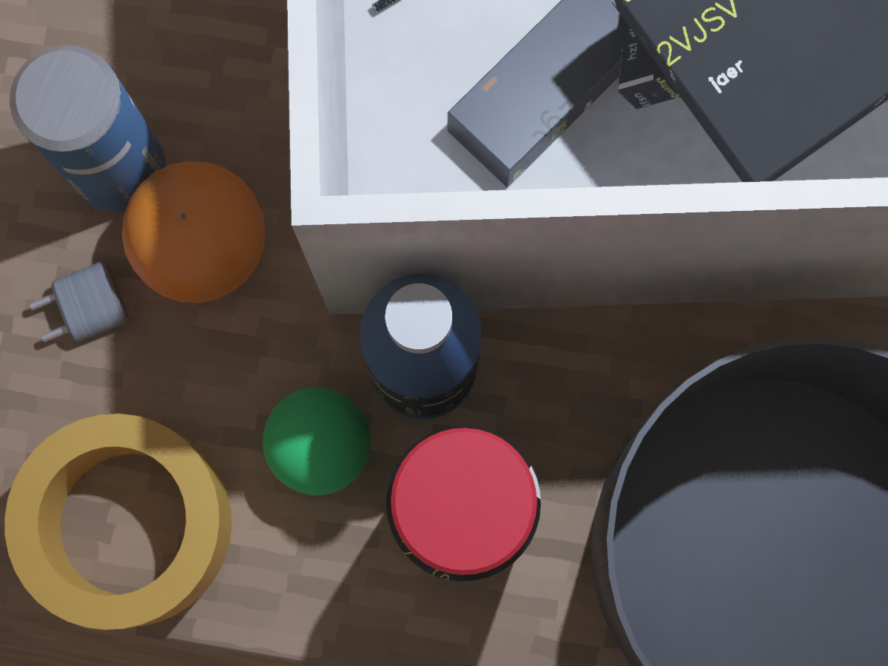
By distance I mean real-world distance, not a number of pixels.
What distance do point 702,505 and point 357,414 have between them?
0.19m

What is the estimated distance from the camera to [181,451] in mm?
816

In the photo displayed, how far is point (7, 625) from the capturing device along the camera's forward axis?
5.290 ft

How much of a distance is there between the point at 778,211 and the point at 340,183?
246 millimetres

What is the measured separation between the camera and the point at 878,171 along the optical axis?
88.5 cm

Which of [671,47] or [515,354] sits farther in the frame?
[515,354]

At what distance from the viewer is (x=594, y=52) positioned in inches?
33.76

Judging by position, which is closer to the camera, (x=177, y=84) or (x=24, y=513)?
(x=24, y=513)

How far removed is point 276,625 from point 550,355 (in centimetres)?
20.8

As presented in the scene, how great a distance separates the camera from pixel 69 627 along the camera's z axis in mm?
1612

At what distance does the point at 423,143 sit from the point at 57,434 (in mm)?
256

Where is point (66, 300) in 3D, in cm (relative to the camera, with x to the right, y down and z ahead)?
(-20.5, -1.8, 85.8)

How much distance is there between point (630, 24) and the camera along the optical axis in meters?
0.79

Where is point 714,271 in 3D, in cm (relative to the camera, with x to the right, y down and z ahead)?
(13.5, -3.1, 78.9)

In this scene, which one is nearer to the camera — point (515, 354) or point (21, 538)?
point (21, 538)

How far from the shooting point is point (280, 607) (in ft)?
2.79

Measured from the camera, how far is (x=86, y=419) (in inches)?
32.23
